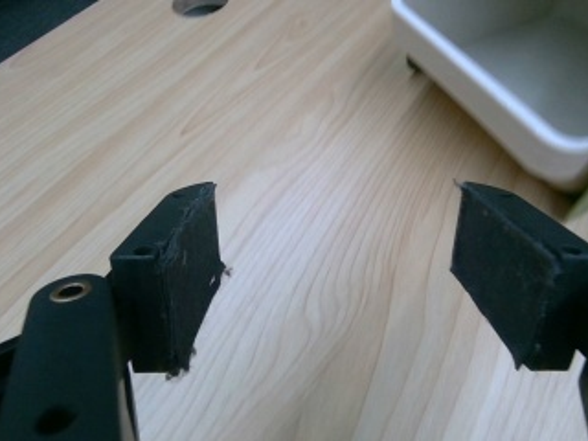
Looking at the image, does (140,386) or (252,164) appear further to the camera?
(252,164)

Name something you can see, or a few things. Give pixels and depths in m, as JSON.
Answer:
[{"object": "white drawer", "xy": [554, 83], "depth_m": 0.249}]

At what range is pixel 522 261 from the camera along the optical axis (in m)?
0.080

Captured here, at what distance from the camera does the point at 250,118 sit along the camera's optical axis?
0.268 meters

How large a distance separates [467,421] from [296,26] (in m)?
0.293

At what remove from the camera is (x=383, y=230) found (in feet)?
0.701

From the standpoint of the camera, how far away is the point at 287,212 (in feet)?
0.740

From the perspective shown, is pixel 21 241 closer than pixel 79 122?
Yes

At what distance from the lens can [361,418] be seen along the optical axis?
0.548ft

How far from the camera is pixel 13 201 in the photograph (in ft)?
0.815

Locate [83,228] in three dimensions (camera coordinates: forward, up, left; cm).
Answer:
(23.3, -0.5, 12.0)

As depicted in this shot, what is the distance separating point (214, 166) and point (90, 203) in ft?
0.248

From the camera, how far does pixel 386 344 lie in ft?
0.596

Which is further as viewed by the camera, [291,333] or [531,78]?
[531,78]

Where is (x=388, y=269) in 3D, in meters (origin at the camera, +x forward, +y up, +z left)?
(0.201, -0.025, -0.048)

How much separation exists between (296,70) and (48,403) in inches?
10.78

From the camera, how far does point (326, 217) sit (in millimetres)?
221

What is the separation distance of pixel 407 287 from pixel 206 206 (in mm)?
128
